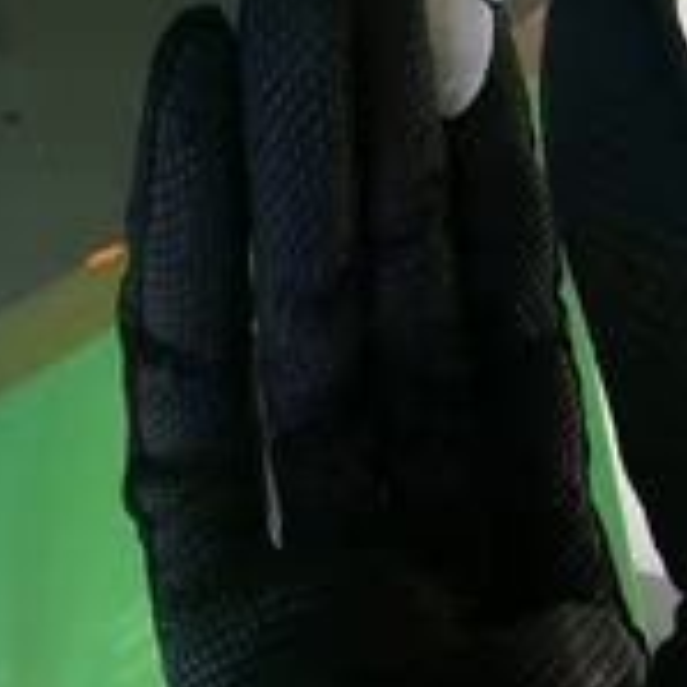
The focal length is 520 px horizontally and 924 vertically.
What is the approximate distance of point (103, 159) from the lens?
22.1cm

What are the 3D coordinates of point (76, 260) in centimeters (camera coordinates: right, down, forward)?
(-13.5, -2.4, 28.3)

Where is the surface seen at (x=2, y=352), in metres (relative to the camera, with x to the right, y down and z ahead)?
(-0.204, 0.002, 0.343)

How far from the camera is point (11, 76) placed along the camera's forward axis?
16.0cm

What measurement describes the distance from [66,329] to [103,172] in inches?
6.51

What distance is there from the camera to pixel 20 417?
432 mm

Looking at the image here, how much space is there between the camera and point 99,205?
0.249 metres

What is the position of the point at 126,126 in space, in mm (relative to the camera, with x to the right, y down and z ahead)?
(-83, -47, 211)

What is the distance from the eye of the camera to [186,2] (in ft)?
0.557

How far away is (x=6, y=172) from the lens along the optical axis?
0.643 feet

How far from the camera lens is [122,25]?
0.165 m

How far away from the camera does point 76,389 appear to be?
0.441 meters

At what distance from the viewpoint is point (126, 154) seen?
22.6cm
